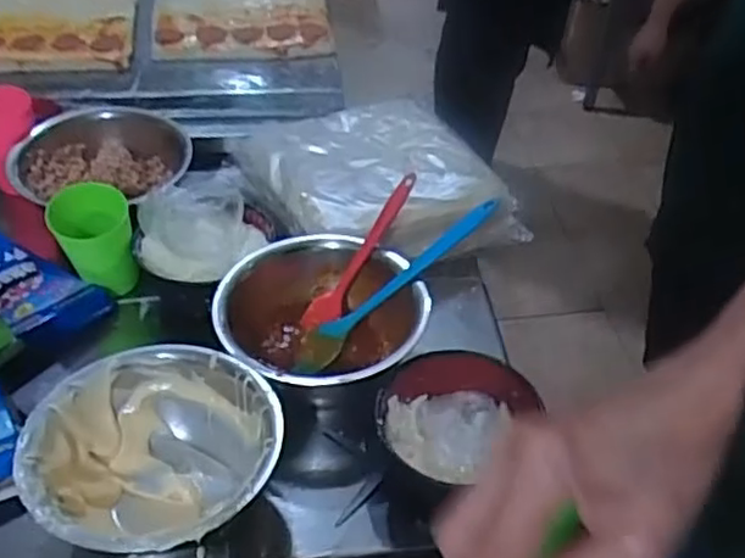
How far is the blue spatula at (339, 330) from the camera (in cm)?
73.3
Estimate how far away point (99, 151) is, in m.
0.844
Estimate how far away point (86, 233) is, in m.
0.740
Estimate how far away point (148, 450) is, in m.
0.576
